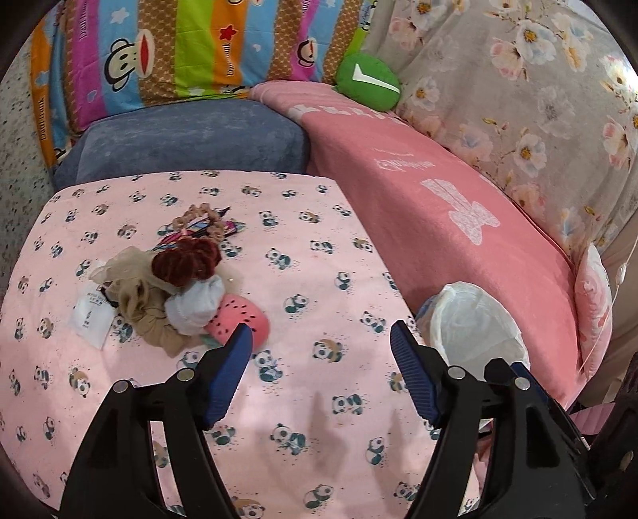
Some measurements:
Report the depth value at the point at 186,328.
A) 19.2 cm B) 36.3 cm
A
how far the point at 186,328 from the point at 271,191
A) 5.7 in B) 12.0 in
B
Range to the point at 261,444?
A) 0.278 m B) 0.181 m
B
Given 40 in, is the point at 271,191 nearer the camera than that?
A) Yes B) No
A
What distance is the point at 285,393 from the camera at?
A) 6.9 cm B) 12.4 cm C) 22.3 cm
C
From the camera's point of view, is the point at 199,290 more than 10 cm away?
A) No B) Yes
B
